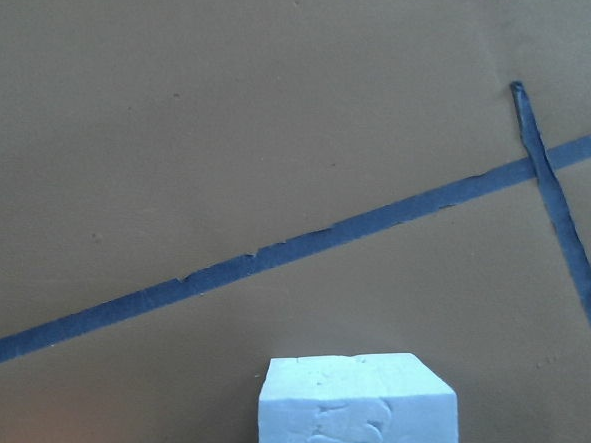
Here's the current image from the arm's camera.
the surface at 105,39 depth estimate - 208 millimetres
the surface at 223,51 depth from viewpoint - 208 millimetres
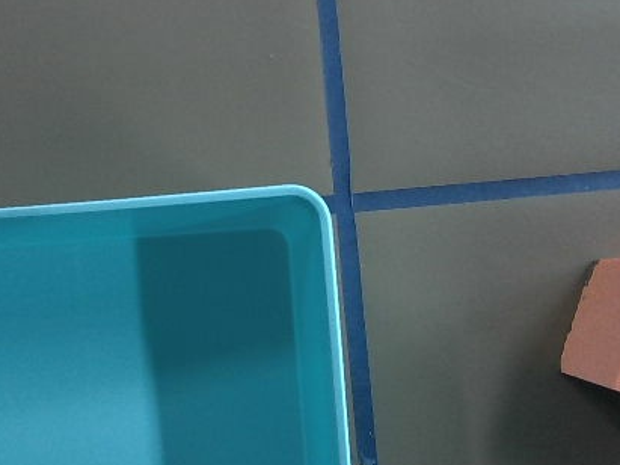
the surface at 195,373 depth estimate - 354 millimetres
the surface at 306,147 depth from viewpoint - 366 millimetres
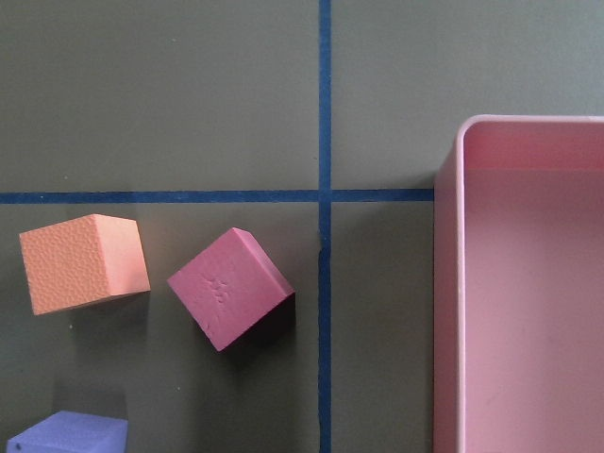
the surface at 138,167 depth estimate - 374 millimetres
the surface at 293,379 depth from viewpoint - 350 millimetres
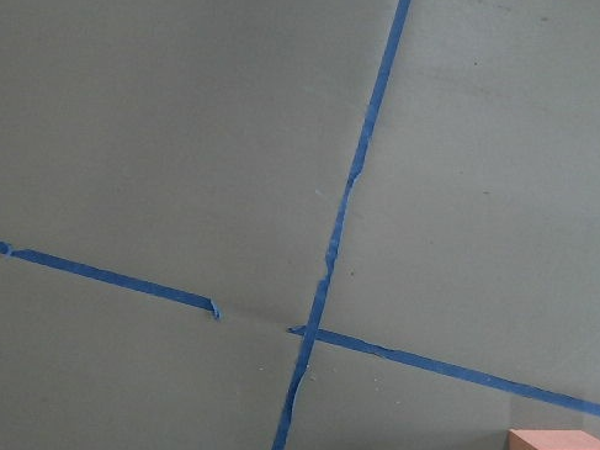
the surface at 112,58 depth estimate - 509 millimetres
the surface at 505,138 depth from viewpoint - 491 millimetres
